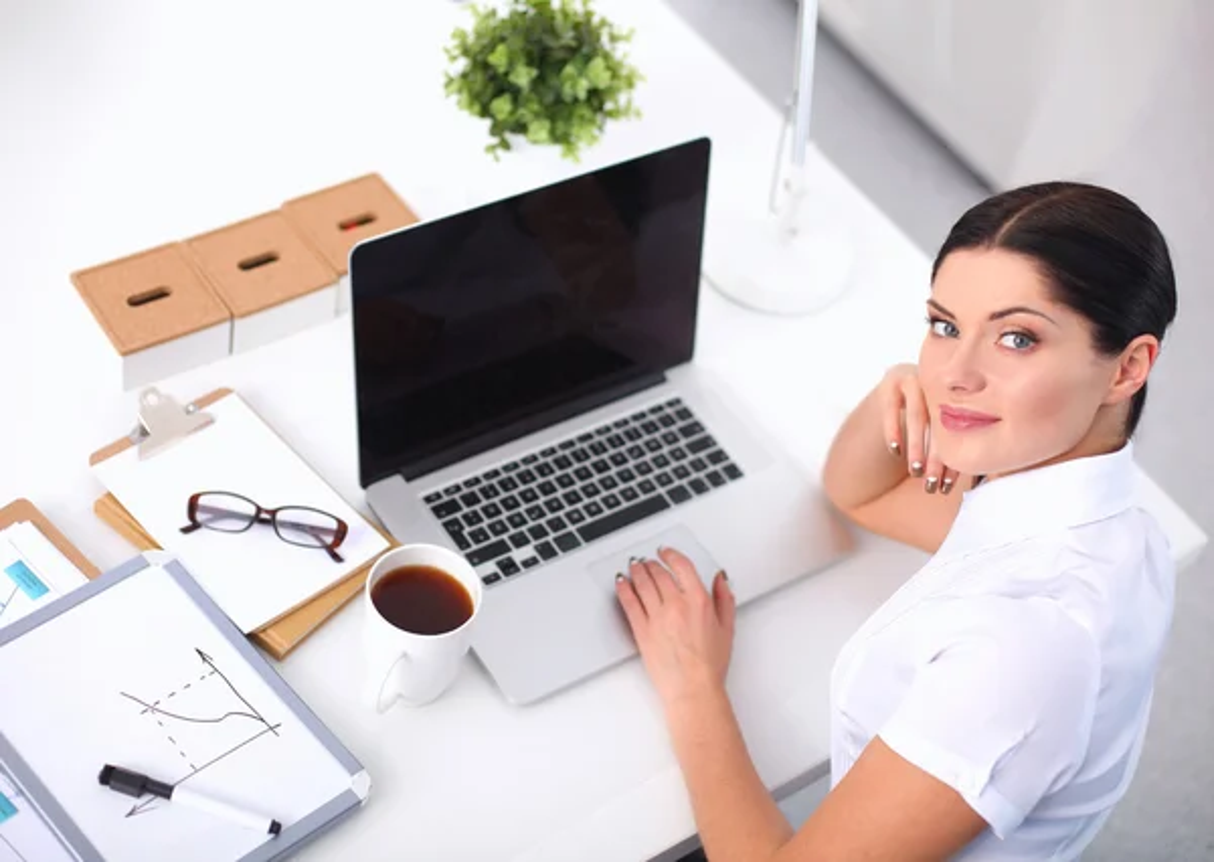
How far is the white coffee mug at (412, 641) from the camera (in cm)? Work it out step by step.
Endpoints: (421, 544), (421, 704)
Actual size ≈ 13.1 cm
Size in pixels = 704 − 544 = 160 px
Focal length ≈ 1350 px
Depth = focal length × actual size ÷ size in pixels = 1350 × 13.1 ÷ 160 = 110.5 cm
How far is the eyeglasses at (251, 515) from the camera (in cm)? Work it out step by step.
Endpoints: (186, 508), (345, 539)
Actual size ≈ 14.8 cm
Size in pixels = √((345 − 186)² + (539 − 508)²) = 162 px
Depth = focal length × actual size ÷ size in pixels = 1350 × 14.8 ÷ 162 = 123.3 cm
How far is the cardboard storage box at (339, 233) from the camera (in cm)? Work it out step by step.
Endpoints: (285, 201), (347, 308)
Actual size ≈ 13.7 cm
Size in pixels = √((347 − 285)² + (308 − 201)²) = 124 px
Depth = focal length × actual size ÷ size in pixels = 1350 × 13.7 ÷ 124 = 149.2 cm
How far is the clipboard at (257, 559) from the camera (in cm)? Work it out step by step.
Endpoints: (139, 402), (361, 590)
Actual size ≈ 26.0 cm
Size in pixels = √((361 − 139)² + (590 − 402)²) = 291 px
Depth = focal length × actual size ÷ size in pixels = 1350 × 26.0 ÷ 291 = 120.6 cm
